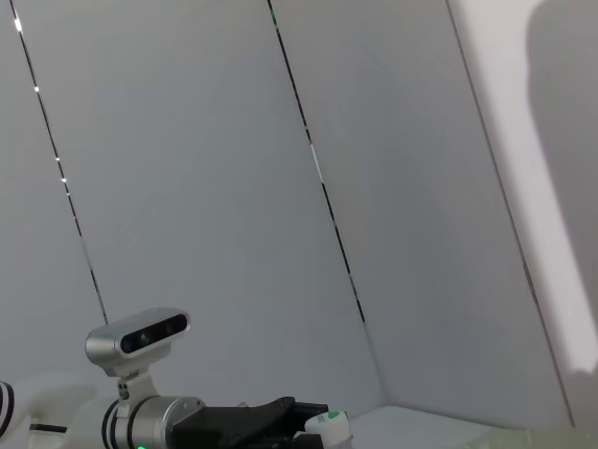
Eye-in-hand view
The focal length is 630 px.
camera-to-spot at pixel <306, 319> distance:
105.8 cm.
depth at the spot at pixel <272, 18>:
110.3 cm.
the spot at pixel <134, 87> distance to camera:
99.8 cm.
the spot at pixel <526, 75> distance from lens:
67.0 cm.
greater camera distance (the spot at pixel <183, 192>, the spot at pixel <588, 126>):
The spot at pixel <183, 192>.
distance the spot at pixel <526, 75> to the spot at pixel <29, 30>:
70.7 cm.
